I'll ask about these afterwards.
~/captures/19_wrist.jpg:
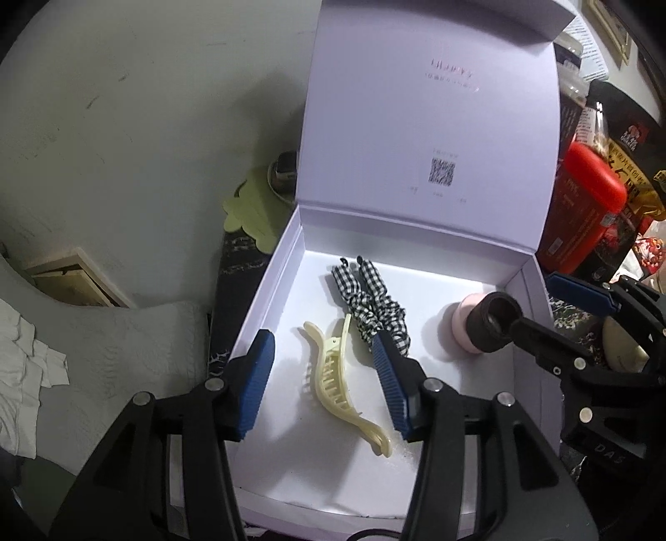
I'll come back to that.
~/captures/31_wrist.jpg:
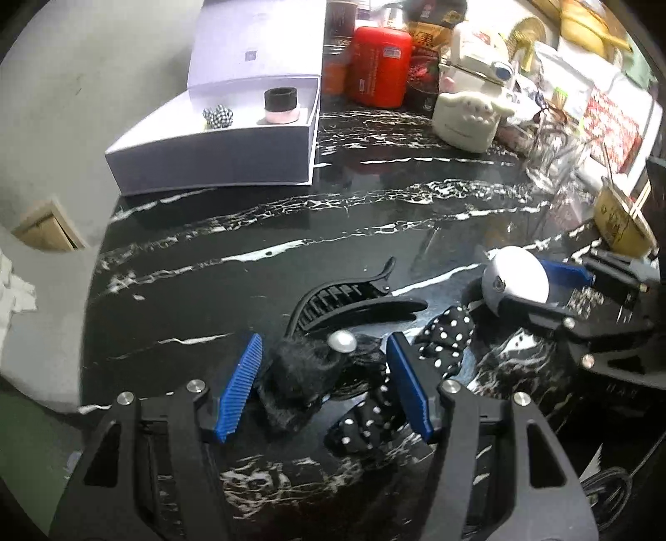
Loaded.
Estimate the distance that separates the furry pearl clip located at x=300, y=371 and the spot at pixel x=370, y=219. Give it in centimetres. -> 13.8
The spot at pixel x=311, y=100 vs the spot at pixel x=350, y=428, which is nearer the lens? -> spot at pixel x=350, y=428
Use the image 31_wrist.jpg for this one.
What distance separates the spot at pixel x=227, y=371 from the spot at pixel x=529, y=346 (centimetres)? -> 18.9
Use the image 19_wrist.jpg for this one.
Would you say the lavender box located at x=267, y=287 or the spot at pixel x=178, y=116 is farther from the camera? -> spot at pixel x=178, y=116
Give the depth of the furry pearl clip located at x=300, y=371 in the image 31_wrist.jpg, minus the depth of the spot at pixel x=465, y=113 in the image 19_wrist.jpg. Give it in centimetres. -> -5.1
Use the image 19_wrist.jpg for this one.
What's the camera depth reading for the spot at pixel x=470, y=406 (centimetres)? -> 6.5
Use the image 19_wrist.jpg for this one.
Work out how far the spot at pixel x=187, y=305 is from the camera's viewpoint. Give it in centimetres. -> 54.3
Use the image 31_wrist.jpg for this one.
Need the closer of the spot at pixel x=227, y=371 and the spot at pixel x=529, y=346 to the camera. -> spot at pixel x=227, y=371
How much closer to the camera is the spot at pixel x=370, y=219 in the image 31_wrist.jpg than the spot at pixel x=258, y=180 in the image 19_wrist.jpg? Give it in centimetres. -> 12.0
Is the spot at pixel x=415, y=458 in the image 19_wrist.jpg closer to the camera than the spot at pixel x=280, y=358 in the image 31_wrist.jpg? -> nope
